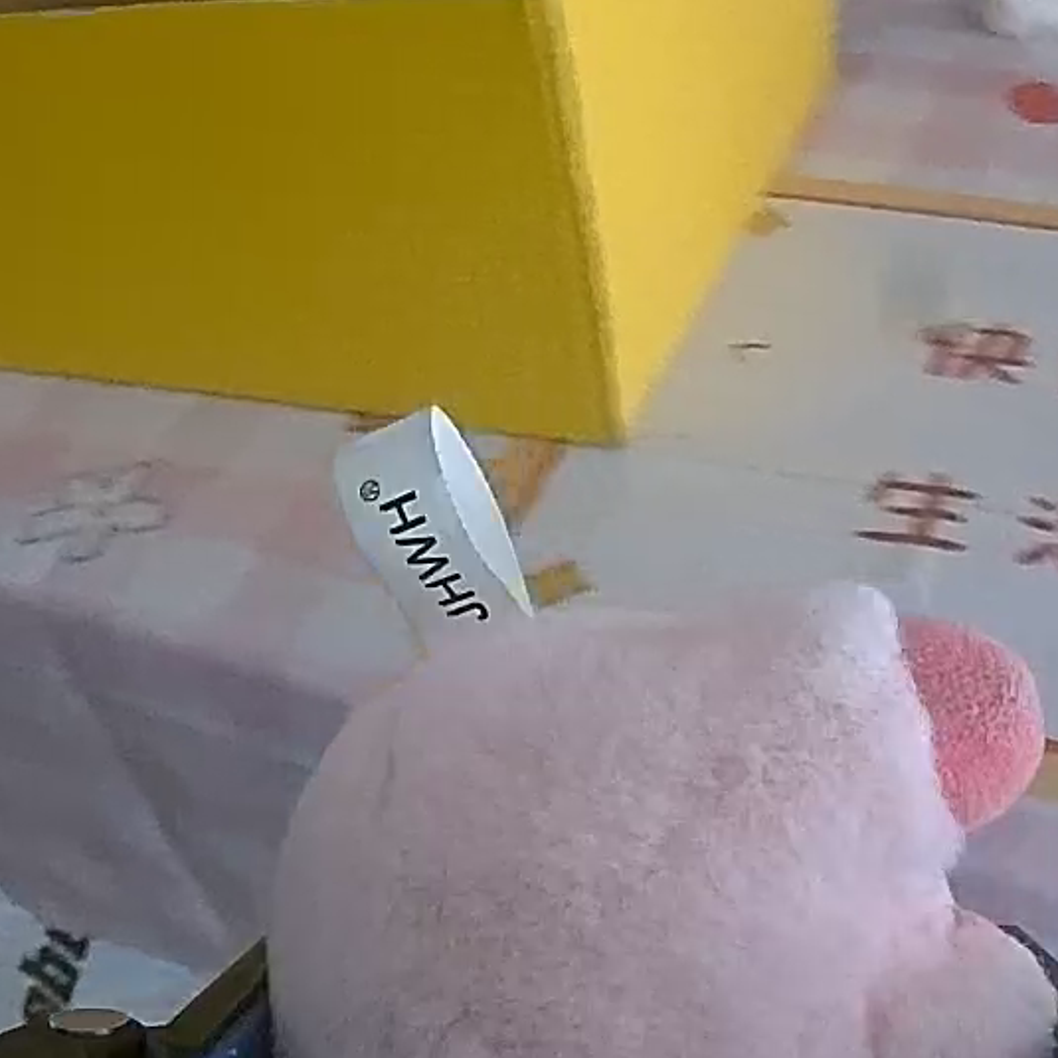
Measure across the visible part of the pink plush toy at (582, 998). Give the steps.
Real size: about 5.9 cm
Opposite edges: (274, 1006), (1049, 988)
Size in the image = sqrt((1049 - 274)^2 + (1006 - 988)^2) = 775 px
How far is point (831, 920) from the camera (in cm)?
10.4
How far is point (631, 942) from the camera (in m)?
0.101
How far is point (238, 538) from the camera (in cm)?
34.7
